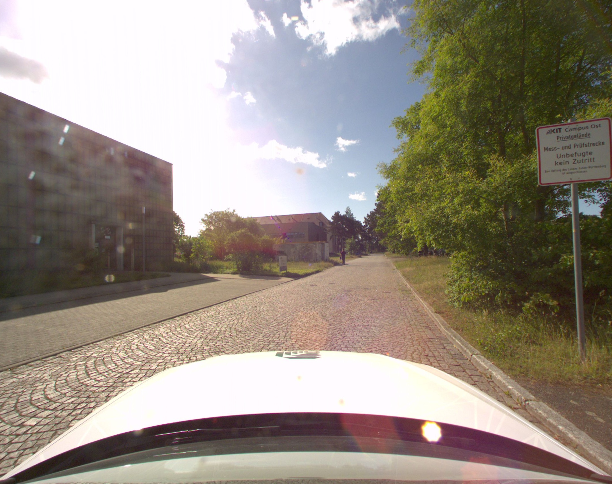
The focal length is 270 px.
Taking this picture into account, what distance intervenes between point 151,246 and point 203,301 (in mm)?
19062

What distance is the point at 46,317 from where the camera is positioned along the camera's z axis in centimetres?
597

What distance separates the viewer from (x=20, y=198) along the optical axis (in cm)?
1491

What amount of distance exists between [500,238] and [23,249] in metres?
22.5

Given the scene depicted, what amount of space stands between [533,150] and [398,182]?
4.27 metres

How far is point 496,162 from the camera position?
5337 millimetres

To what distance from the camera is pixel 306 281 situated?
1426cm

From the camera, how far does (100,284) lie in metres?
11.9

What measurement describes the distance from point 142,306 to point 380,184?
7.32 meters

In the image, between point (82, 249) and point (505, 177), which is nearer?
point (505, 177)

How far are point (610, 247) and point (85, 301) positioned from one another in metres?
12.0

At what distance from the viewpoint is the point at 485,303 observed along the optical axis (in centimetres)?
596

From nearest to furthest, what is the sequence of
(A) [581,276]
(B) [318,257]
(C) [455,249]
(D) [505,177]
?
1. (A) [581,276]
2. (D) [505,177]
3. (C) [455,249]
4. (B) [318,257]

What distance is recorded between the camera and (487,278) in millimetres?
5647

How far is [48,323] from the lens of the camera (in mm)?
5536

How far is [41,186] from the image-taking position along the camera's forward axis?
15.9 meters

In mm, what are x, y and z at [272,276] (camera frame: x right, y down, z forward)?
(-2114, 2073, 16377)

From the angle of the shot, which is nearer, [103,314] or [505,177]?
[505,177]

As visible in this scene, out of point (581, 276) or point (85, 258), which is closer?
point (581, 276)

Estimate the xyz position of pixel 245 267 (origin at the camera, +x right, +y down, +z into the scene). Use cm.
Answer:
(-444, 183, 1946)

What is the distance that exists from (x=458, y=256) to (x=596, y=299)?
9.57 feet

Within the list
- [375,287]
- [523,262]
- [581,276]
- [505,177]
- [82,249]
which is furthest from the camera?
[82,249]

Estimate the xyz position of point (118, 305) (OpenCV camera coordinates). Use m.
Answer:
(-5.33, 1.78, 7.41)
